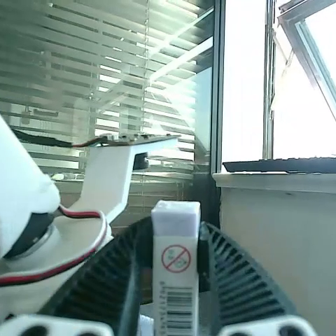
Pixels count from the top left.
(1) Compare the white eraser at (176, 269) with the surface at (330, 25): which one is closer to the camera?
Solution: white eraser at (176, 269)
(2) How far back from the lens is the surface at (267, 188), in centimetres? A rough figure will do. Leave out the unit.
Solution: 56
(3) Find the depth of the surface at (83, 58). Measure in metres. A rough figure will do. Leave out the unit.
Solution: 0.64
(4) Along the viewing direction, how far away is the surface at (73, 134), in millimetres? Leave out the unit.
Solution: 625
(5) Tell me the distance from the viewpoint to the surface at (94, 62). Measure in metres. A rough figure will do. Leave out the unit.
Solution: 0.65
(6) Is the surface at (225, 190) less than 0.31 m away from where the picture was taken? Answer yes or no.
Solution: no
